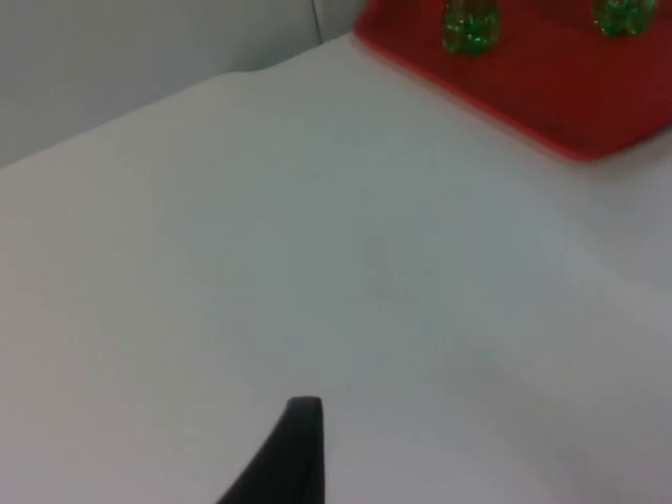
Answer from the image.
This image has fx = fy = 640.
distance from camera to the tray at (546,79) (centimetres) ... 64.2
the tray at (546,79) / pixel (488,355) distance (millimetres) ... 326
